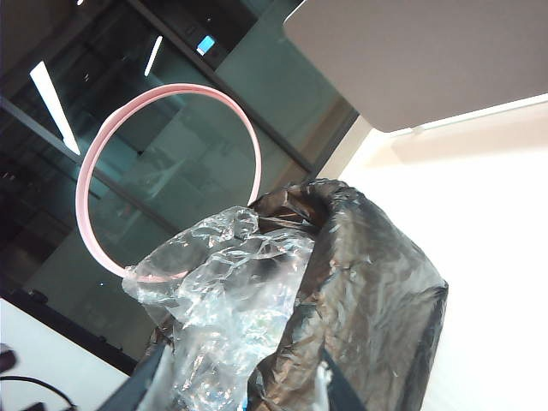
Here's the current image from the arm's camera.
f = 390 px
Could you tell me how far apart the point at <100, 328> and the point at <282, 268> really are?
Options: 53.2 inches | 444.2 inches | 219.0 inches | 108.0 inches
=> 108.0 inches
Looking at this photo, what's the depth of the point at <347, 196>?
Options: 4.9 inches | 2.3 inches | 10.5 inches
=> 10.5 inches
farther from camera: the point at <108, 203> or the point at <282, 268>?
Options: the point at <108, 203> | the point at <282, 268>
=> the point at <108, 203>
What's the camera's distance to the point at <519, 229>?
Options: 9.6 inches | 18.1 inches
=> 18.1 inches
